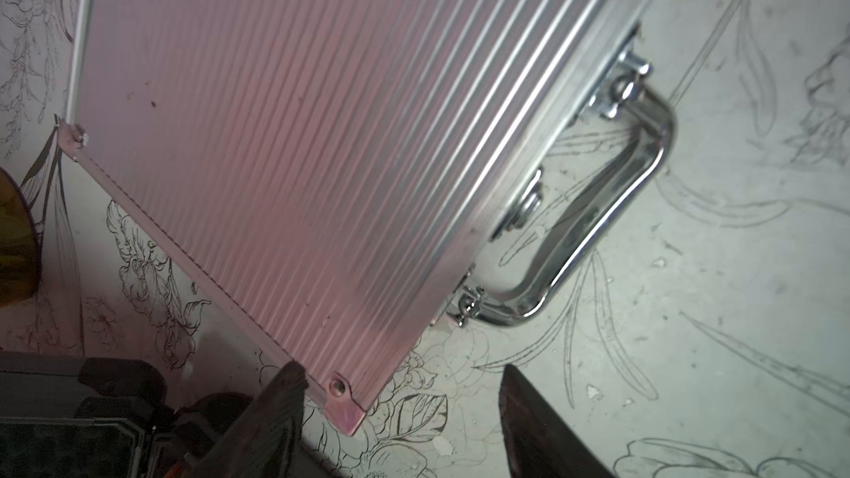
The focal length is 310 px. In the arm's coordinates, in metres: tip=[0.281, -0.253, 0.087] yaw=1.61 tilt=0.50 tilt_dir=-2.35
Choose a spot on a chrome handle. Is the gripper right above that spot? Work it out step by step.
Chrome handle: at (502, 309)
Going straight down, the gripper lands at: (420, 349)
Offset right in the image ≈ 0.026 m
Offset up in the image ≈ -0.007 m, after correcting for the viewing angle (in raw pixels, the point is above the landing spot)
Image right, in the arm's axes = (cos(yaw), sin(yaw)) = (cos(1.61), sin(1.61)) = (-0.039, 0.999)
Image up, in the arm's axes = (-sin(yaw), cos(yaw)) = (-0.999, -0.039)
Move = offset right * image right + offset up * image up = 0.026 * (-0.039, 0.999) + (-0.007) * (-0.999, -0.039) = (0.006, 0.026) m
Goal = tip + move = (0.281, -0.253) + (0.006, 0.026) = (0.287, -0.227) m
Distance to move = sqrt(0.006^2 + 0.026^2) = 0.027 m
Lined up (within 0.02 m)? 0.027 >= 0.02, so no
